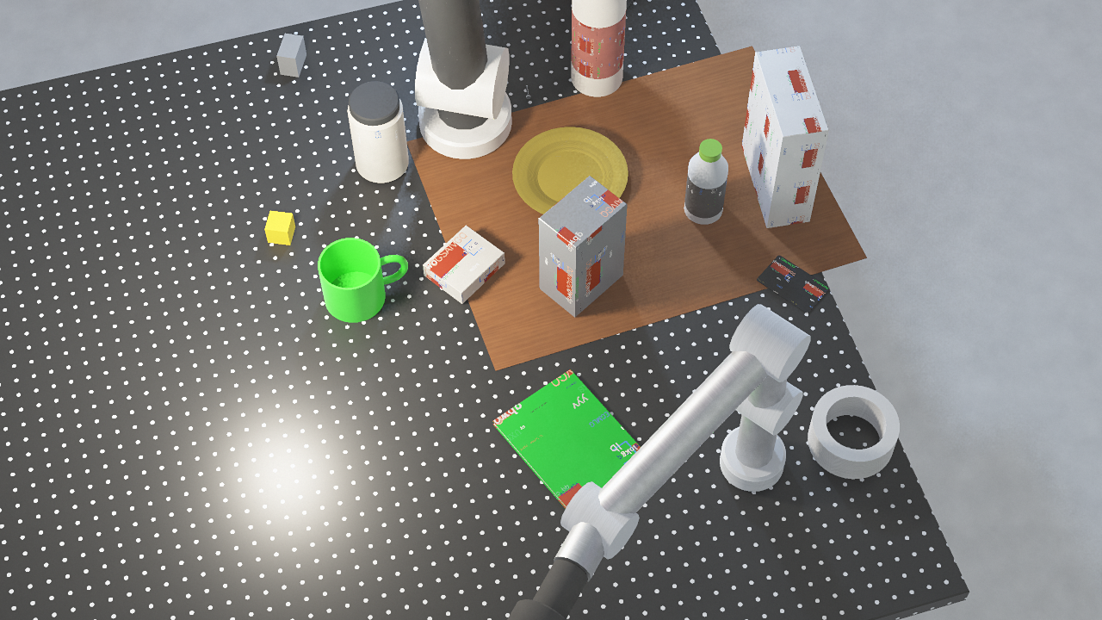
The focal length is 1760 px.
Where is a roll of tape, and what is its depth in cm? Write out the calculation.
Pixel: (864, 409)
Edges: (838, 475), (867, 387)
Size in the image = sqrt((867 - 838)**2 + (475 - 387)**2) = 93 px
Real size ~ 12.0 cm
Depth = focal length * real size / size in the image = 1760 * 12.0 / 93 = 227.1 cm
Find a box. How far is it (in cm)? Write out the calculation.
Pixel: (464, 264)
Edges: (440, 286), (488, 241)
Size in the image = sqrt((488 - 440)**2 + (286 - 241)**2) = 66 px
Real size ~ 9.3 cm
Depth = focal length * real size / size in the image = 1760 * 9.3 / 66 = 248.0 cm
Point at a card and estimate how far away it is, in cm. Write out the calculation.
Pixel: (793, 283)
Edges: (767, 267), (818, 300)
Size in the image = sqrt((818 - 767)**2 + (300 - 267)**2) = 61 px
Real size ~ 8.3 cm
Depth = focal length * real size / size in the image = 1760 * 8.3 / 61 = 239.5 cm
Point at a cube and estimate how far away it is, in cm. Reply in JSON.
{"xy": [280, 227], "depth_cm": 241.4}
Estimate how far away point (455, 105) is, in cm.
243.5
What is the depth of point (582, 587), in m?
1.986
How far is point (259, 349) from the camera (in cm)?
234.8
